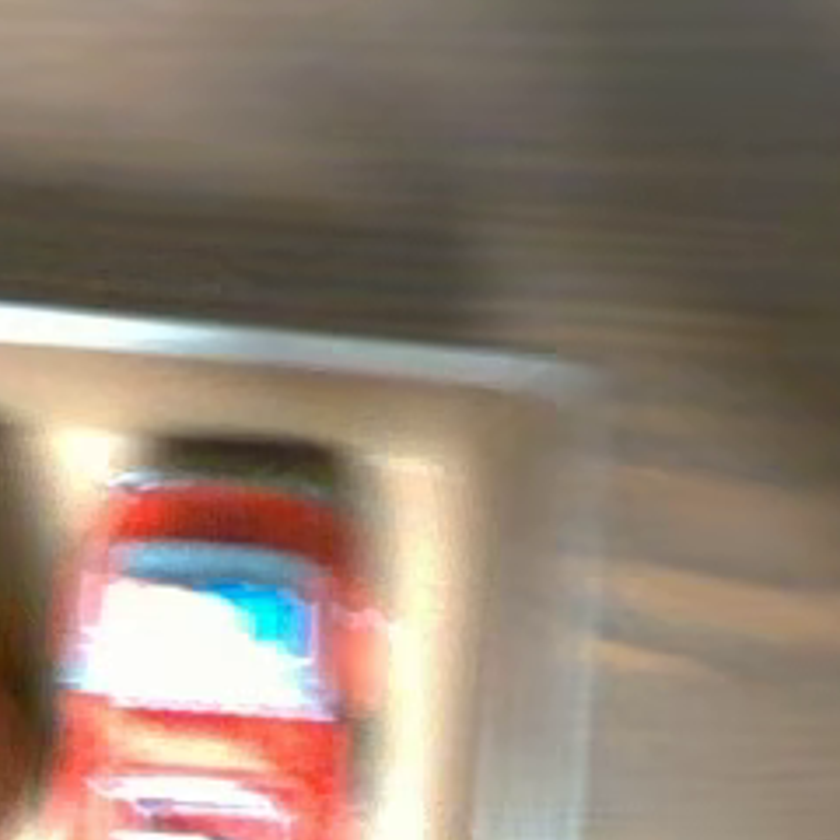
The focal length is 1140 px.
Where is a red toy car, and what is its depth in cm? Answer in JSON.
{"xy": [218, 635], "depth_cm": 20.4}
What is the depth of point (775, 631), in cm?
27.6
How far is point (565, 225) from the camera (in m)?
0.29
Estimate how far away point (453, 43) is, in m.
0.29
